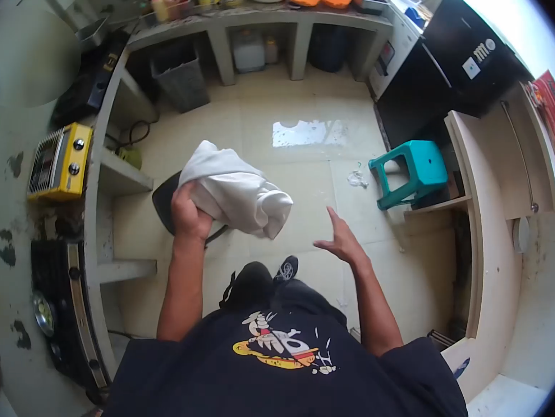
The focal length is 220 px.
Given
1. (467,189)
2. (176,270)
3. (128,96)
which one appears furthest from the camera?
(128,96)

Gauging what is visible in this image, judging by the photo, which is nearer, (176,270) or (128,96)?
(176,270)

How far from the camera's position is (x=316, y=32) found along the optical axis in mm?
1298

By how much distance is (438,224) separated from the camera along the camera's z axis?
1397 millimetres

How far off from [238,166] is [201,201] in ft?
0.315

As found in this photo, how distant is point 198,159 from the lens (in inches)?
14.35

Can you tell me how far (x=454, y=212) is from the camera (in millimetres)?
1330

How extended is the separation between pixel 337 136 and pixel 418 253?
1079 mm

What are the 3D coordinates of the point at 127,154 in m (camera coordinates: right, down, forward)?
(-1.057, -0.387, 1.269)

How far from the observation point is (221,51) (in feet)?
4.011

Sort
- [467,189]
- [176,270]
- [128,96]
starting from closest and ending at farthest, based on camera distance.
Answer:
[176,270] → [467,189] → [128,96]

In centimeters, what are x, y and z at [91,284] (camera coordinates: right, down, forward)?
(-82.4, 34.1, 68.2)

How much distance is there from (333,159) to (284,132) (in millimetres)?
395

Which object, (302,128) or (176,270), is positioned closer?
(176,270)

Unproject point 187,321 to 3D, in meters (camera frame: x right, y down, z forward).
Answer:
(-0.151, 0.194, 0.318)

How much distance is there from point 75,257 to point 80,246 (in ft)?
0.189

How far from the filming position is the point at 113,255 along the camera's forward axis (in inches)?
53.12

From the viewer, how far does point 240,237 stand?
59.92 inches

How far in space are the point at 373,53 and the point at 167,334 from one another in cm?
200.1

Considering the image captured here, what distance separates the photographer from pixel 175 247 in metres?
0.346

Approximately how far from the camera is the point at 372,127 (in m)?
1.561

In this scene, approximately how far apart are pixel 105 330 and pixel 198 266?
883mm
